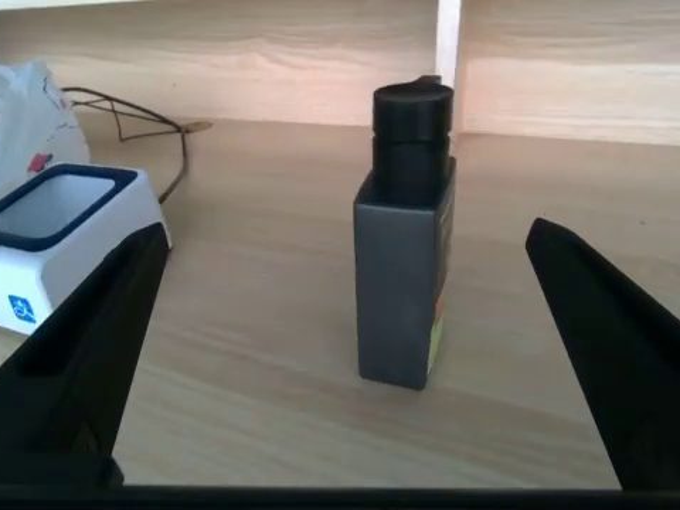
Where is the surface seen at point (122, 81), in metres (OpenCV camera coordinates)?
(-0.331, -0.264, 0.693)

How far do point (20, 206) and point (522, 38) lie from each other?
1.536 feet

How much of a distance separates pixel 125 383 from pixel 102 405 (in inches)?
0.40

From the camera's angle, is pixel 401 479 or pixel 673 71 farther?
pixel 673 71

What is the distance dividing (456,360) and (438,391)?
0.03 m

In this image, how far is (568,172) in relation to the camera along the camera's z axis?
1.440ft

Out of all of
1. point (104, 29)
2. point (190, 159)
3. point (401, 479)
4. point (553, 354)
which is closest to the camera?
point (401, 479)

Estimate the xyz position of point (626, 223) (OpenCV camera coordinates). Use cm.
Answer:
(21.5, -2.4, 36.1)

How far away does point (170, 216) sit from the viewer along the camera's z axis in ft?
1.39

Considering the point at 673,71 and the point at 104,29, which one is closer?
the point at 673,71

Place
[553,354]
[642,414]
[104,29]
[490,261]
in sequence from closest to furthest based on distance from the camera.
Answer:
[642,414], [553,354], [490,261], [104,29]

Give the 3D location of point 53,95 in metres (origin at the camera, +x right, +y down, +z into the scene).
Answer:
(-0.283, -0.157, 0.445)

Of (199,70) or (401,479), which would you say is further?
(199,70)

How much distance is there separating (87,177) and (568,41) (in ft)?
1.47

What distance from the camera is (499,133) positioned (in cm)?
52.7

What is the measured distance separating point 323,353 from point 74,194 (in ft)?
0.67

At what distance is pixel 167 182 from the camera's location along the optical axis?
1.627 feet

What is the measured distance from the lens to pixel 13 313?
0.28 m

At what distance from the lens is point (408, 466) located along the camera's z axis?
20.7 centimetres

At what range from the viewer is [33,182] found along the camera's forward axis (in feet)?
1.09

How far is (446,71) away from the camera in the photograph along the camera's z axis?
0.42 meters

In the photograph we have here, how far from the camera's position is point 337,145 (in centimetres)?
54.5

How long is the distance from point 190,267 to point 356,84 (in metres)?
0.34
